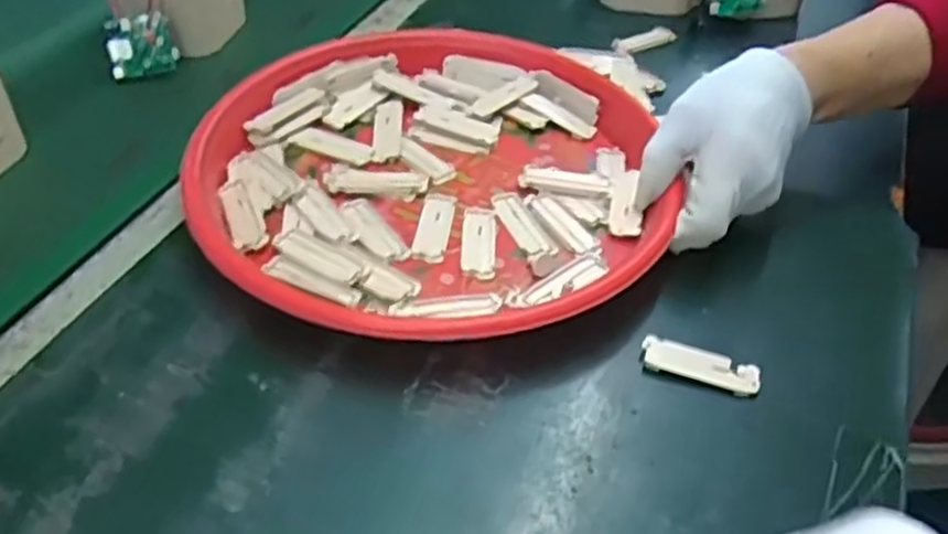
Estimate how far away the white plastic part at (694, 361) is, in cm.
41.7
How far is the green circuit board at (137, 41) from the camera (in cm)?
59.4
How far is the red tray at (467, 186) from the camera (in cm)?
50.3
